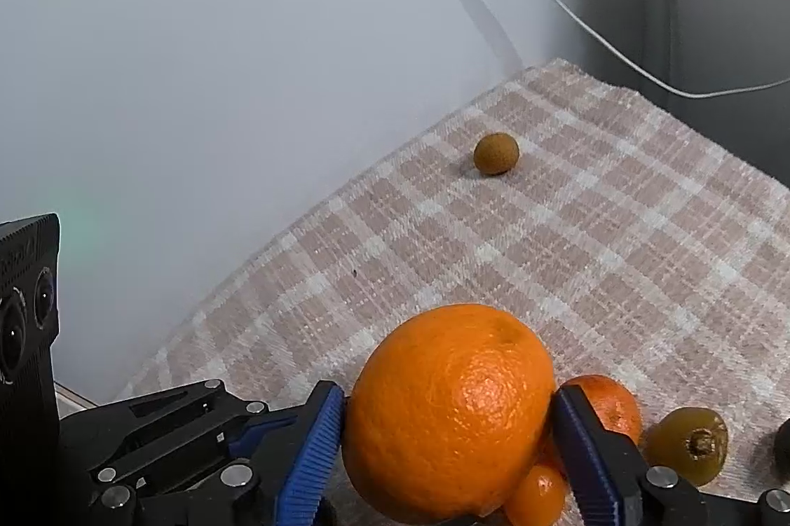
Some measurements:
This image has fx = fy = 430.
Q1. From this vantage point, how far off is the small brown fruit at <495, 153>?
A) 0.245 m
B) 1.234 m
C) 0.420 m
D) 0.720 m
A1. A

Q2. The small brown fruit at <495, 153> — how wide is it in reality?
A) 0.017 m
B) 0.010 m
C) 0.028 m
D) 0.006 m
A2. C

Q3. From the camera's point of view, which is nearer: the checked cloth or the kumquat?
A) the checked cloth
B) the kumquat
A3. B

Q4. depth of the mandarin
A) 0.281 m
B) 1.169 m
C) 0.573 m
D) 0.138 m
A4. D

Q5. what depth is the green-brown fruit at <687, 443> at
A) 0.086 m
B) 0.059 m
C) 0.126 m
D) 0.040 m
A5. C

